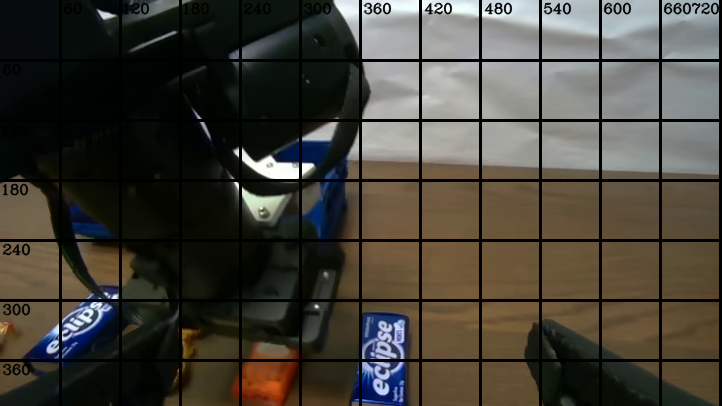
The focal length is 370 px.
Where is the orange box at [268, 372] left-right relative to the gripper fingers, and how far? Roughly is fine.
Roughly 0.07 meters to the left.
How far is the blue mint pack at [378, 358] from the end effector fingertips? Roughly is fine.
Close to 0.18 meters.
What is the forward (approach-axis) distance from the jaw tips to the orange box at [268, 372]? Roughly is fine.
Around 0.10 meters to go.
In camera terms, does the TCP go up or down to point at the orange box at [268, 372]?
Go down to aim at the orange box at [268, 372].
